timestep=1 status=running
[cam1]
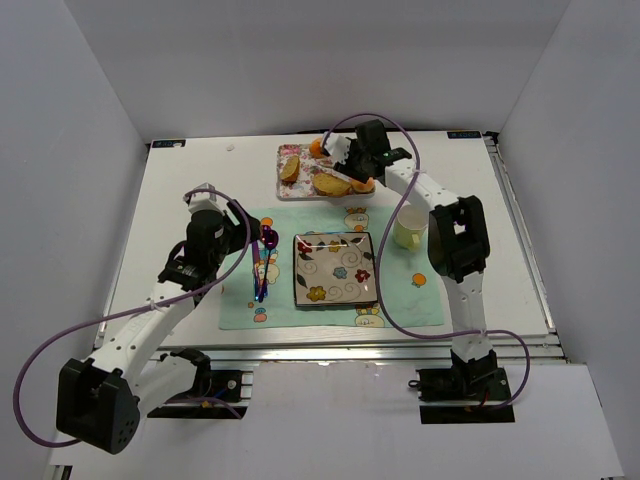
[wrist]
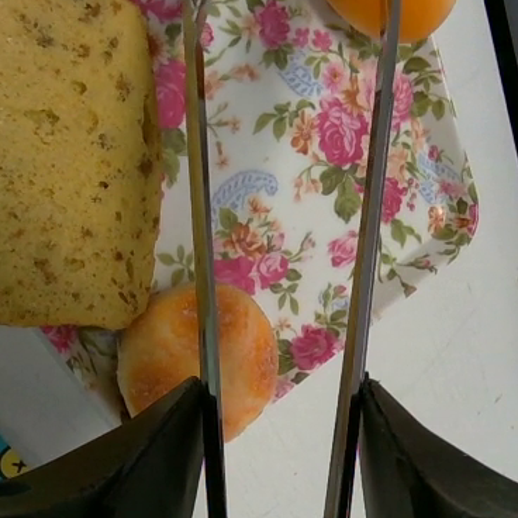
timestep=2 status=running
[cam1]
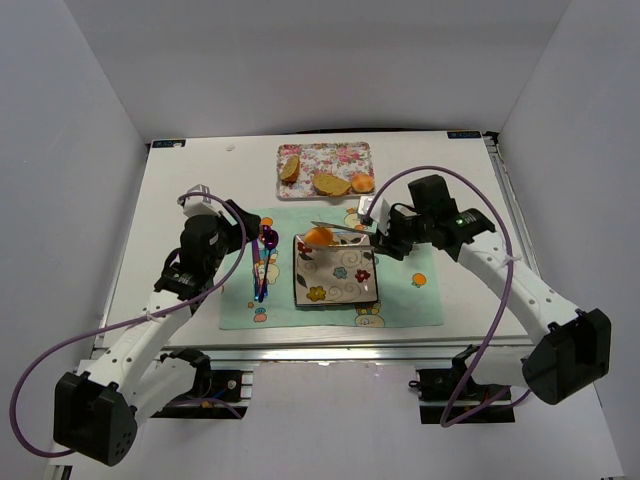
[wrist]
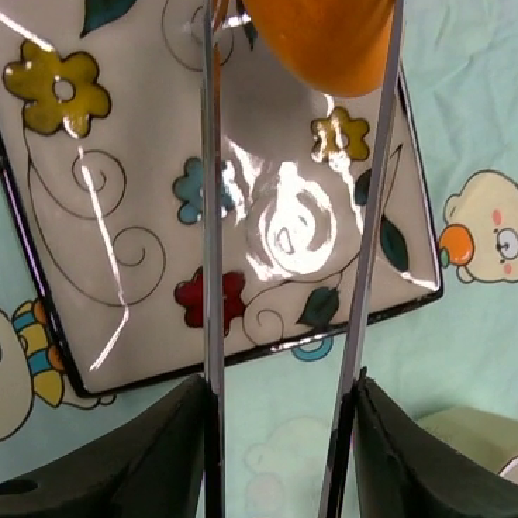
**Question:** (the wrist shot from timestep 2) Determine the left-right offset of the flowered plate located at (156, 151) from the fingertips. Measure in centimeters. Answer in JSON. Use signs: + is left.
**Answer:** {"left_cm": 7}

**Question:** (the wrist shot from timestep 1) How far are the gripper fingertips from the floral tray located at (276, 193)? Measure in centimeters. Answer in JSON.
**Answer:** {"result_cm": 12}

